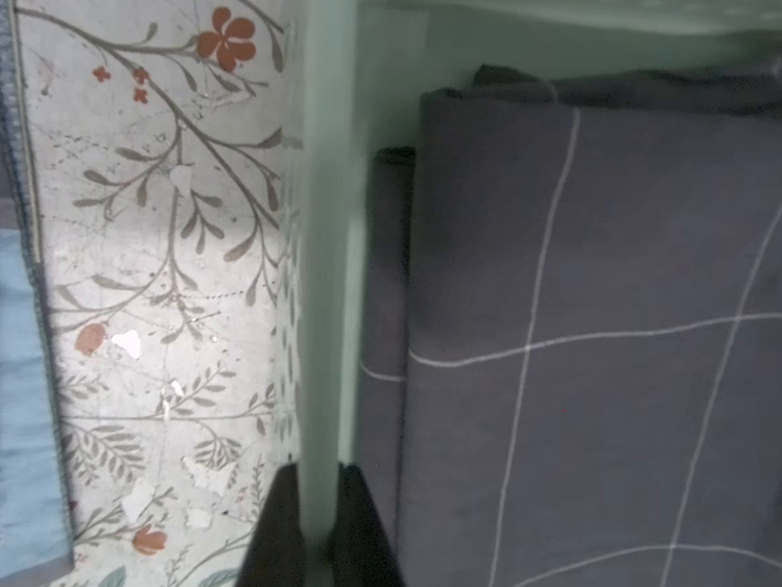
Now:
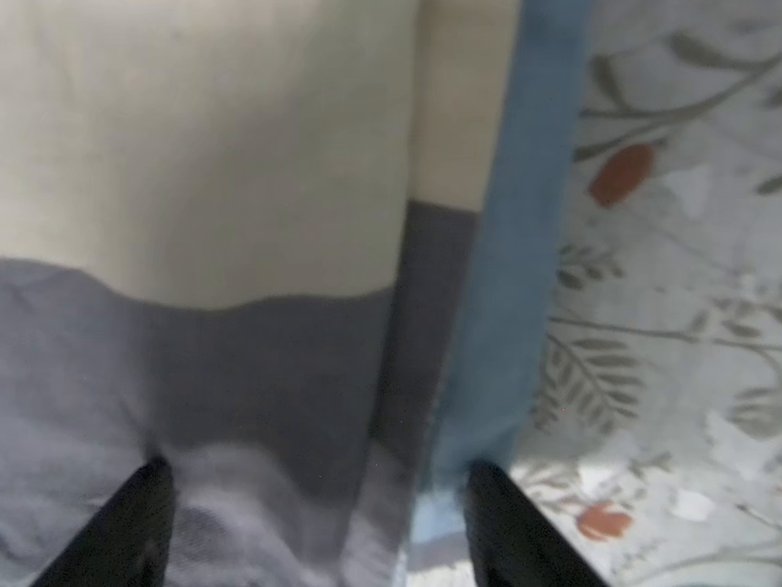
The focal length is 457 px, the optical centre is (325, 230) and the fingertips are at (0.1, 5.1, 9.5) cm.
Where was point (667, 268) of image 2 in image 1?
[131, 383]
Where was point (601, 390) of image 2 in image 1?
[119, 455]
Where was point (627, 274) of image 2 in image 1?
[111, 388]
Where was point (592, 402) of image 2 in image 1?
[116, 463]
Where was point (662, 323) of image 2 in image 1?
[139, 412]
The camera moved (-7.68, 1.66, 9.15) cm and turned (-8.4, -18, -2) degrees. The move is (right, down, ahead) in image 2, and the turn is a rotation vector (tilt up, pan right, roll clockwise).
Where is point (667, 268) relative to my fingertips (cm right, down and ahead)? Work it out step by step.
In image 1: (131, 383)
Lens distortion: small
With the camera's turn undone = (131, 383) rotated by (8.4, 18, 2) degrees = (285, 299)
Shift in x = 285 - 667 = -382 px
Pixels from centre = 285 - 325 = -40 px
Depth = (focal length · move right - pixels from centre · move ahead) / shift = (457 · (-7.68) - (-40) · 9.15) / (-382) = (-3509.76 - (-366)) / (-382) = -3143.76 / (-382) = 8.2 cm
Right of the camera = (x - centre x) · depth / focal length = (667 - 325) · 8.2 / 457 = 6.1 cm
Down from the camera = (y - centre y) · depth / focal length = (268 - 230) · 8.2 / 457 = 0.7 cm
From the fingertips = (right, down, depth) - fingertips = (6.1, 0.7, 8.2) - (0.1, 5.1, 9.5) = (6.0, -4.4, -1.3) cm
Would the fingertips close on that exact spot? no
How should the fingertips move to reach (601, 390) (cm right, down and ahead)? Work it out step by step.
In image 1: (119, 455)
Lens distortion: small
With the camera's turn undone = (119, 455) rotated by (8.4, 18, 2) degrees = (276, 358)
Shift in x = 276 - 601 = -325 px
Pixels from centre = 276 - 325 = -49 px
Depth = (focal length · move right - pixels from centre · move ahead) / shift = (457 · (-7.68) - (-49) · 9.15) / (-325) = (-3509.76 - (-448.35)) / (-325) = -3061.41 / (-325) = 9.4 cm
Right of the camera ≈ 5.7 cm
Down from the camera ≈ 3.1 cm
From the fingertips = (right, down, depth) - fingertips = (5.7, 3.1, 9.4) - (0.1, 5.1, 9.5) = (5.6, -2.0, -0.1) cm
Would the fingertips close on that exact spot? no
